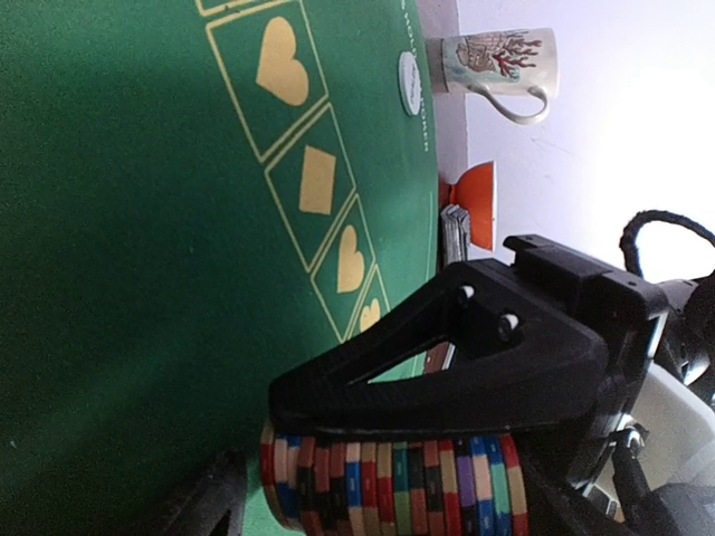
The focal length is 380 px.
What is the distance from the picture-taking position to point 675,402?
0.246ft

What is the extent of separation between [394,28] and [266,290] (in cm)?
20.3

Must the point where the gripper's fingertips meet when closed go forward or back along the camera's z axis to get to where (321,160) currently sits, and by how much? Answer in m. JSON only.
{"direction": "forward", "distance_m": 0.043}

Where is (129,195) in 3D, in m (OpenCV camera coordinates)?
(-0.047, -0.016, 0.062)

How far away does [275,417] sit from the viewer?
83 mm

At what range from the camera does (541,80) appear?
14.30 inches

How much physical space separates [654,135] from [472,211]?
490 mm

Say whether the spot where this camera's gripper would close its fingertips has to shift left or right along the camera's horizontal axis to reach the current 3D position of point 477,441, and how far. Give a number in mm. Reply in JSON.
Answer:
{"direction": "right", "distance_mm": 23}

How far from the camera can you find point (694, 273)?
0.595 metres

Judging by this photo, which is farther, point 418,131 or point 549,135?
point 549,135

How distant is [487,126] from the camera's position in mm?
671

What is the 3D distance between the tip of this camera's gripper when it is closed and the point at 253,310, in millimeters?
56

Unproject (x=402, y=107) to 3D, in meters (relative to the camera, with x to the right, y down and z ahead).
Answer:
(0.023, -0.115, 0.235)

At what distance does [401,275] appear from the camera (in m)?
0.252

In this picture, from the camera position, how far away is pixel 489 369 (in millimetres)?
81

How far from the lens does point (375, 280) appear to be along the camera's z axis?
202 mm

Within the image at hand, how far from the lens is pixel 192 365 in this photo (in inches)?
3.22

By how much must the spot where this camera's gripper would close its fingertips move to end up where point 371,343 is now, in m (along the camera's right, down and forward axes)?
(0.000, -0.035, 0.005)

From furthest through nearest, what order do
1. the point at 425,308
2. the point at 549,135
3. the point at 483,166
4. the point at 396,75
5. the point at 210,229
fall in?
1. the point at 549,135
2. the point at 483,166
3. the point at 396,75
4. the point at 425,308
5. the point at 210,229

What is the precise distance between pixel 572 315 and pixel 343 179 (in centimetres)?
10.6

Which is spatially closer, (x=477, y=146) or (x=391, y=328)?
(x=391, y=328)

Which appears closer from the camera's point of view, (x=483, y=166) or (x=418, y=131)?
(x=418, y=131)

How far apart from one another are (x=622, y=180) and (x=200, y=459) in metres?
0.783

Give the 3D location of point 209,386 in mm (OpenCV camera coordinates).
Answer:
(-40, 28, 87)

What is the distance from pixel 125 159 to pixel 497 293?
9.9 centimetres

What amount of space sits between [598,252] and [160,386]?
2.572 feet

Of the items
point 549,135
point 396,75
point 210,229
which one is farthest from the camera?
point 549,135
